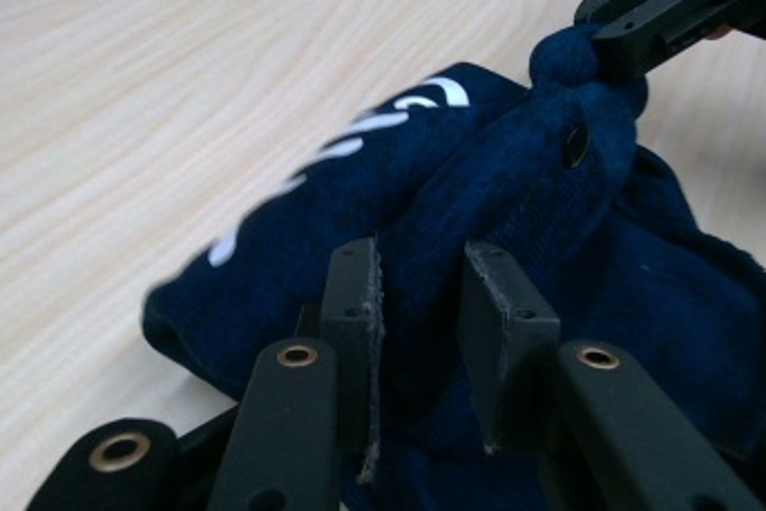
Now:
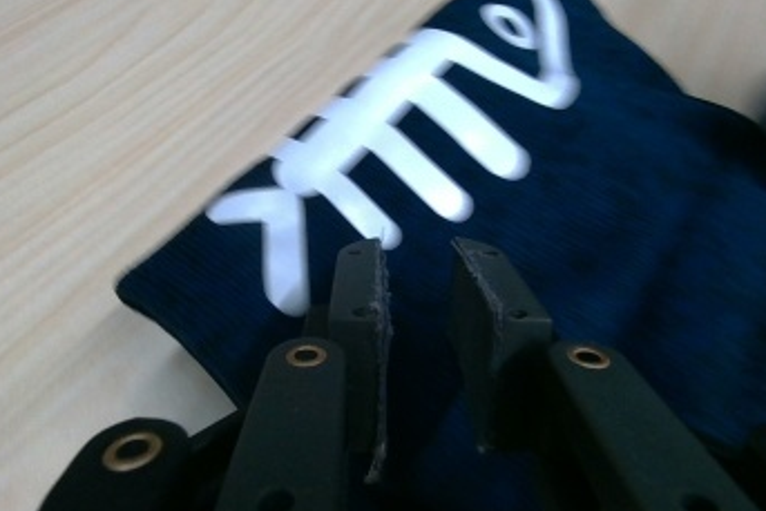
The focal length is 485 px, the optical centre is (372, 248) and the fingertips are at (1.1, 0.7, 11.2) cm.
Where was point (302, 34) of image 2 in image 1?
[318, 111]
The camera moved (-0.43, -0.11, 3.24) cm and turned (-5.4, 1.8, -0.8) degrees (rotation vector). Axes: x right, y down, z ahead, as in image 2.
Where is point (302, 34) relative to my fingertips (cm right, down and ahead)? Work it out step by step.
Match in image 1: (318, 111)
Lens distortion: small
Corrected for the turn = (318, 111) rotated by (5.4, -1.8, 0.8) degrees = (303, 59)
Disparity in y = 59 - 34 = 25 px
Pixels from centre = 59 - 248 = -189 px
Depth = (focal length * move down - pixels from centre * move ahead) / disparity = (485 * (-0.11) - (-189) * 3.24) / 25 = (-53.35 - (-612.36)) / 25 = 559.01 / 25 = 22.4 cm
Right of the camera = (x - centre x) * depth / focal length = (302 - 372) * 22.4 / 485 = -3.2 cm
Down from the camera = (y - centre y) * depth / focal length = (34 - 248) * 22.4 / 485 = -9.9 cm
From the fingertips = (right, down, depth) - fingertips = (-3.2, -9.9, 22.4) - (1.1, 0.7, 11.2) = (-4.3, -10.6, 11.2) cm
If I closed now, would that point be between the fingertips? no
